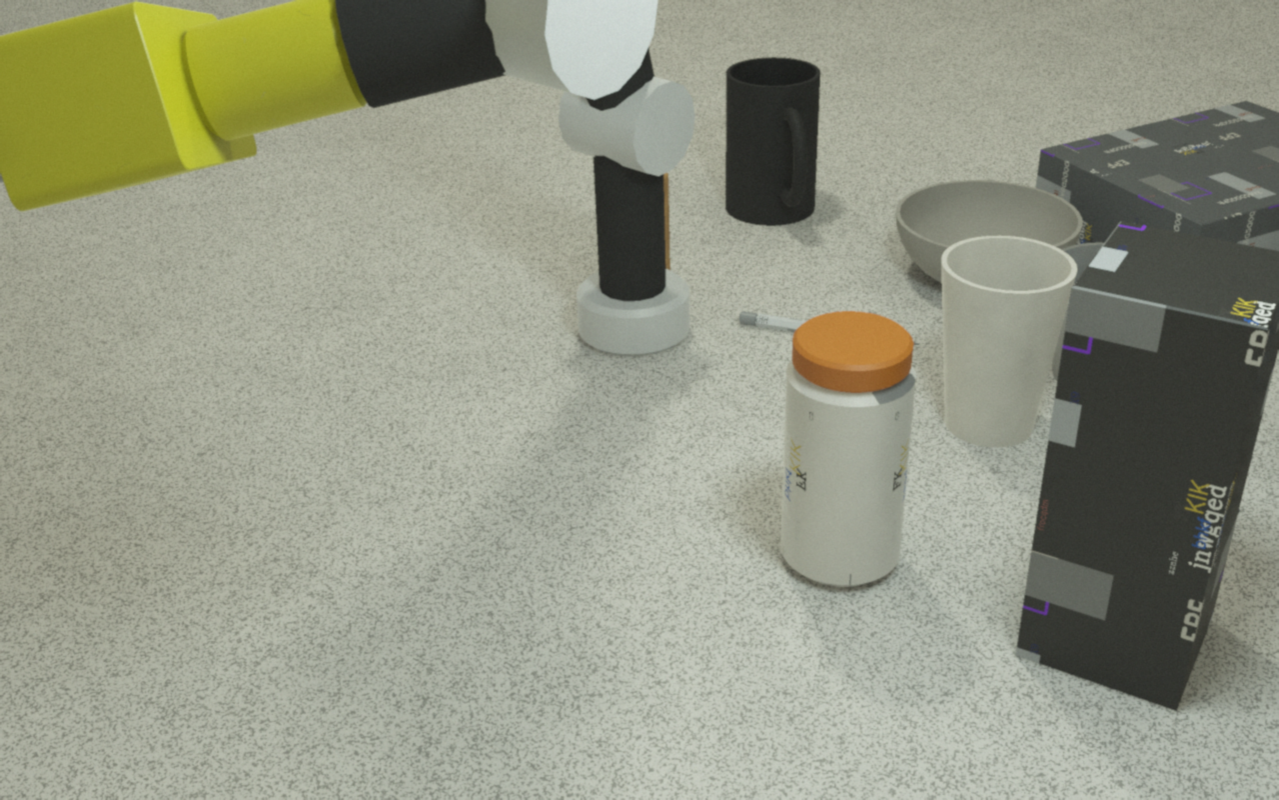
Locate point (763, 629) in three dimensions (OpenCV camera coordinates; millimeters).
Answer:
(62, 113, 673)

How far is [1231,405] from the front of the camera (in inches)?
21.11

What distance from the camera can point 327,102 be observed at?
49.3cm

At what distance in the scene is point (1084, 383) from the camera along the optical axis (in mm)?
566

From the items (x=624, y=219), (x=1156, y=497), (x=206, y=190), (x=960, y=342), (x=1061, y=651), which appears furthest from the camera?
(x=206, y=190)

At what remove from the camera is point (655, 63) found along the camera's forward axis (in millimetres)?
1444

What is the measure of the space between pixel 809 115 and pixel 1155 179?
0.842ft

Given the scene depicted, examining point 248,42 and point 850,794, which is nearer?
point 248,42

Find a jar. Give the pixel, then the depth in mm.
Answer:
(846,447), 648 mm

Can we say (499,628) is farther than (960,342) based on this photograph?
No

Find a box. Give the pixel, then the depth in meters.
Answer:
(1176, 176), 0.984 meters

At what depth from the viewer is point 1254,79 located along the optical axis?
1.35m

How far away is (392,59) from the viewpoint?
1.582 feet

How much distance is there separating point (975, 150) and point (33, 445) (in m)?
0.81

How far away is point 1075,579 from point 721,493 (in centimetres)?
22.1

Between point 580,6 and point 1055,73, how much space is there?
3.376 feet

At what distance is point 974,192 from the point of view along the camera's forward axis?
3.369ft

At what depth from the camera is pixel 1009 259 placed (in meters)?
0.80

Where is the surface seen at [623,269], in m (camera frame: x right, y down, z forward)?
(-0.011, -0.085, 0.890)
